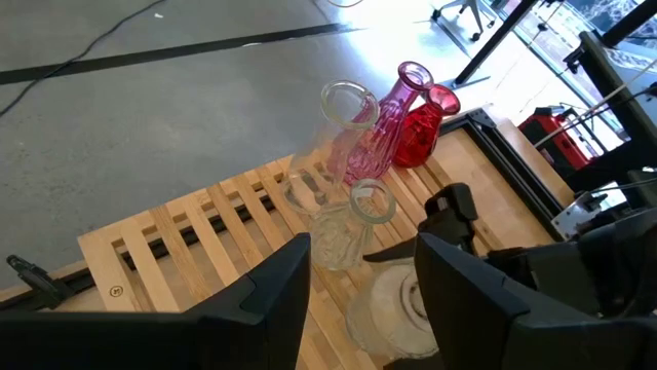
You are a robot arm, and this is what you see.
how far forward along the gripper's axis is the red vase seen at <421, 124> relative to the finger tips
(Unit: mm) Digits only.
294
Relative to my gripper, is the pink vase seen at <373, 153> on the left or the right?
right
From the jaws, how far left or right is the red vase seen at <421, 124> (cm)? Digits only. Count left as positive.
-9.4
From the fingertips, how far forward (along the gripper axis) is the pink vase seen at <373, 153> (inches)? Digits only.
10.1
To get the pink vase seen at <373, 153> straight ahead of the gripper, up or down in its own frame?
down
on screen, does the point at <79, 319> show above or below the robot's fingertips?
below
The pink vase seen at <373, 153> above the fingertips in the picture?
yes
